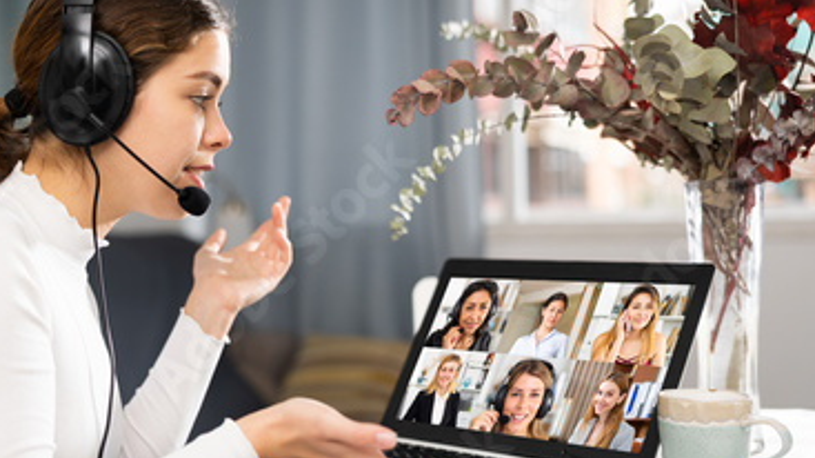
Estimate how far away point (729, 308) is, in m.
1.06
